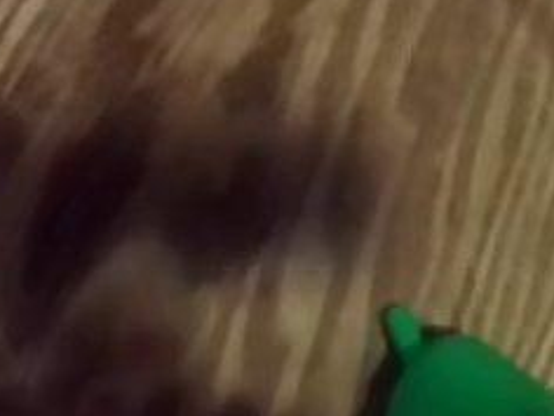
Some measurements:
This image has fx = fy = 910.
**Give me the range from the camera to the wooden board located at [132, 76]. Reply in plain English.**
The camera sees the wooden board located at [132, 76] at a depth of 276 mm.

**How far is the spot at [76, 31] to the spot at [34, 311]? Reply in plain English.**
The 3D distance between the spot at [76, 31] and the spot at [34, 311] comes to 86 mm.

**the depth at the spot at [442, 287]? Reply in plain English.**
The spot at [442, 287] sits 268 mm from the camera.

**How far off is the spot at [327, 36] from whoever took this picture? Reply in plain English.**
The camera is separated from the spot at [327, 36] by 279 mm.

**what is distance of the spot at [76, 31] to the camera
Reply in plain English.**
The estimated depth of the spot at [76, 31] from the camera is 277 mm.

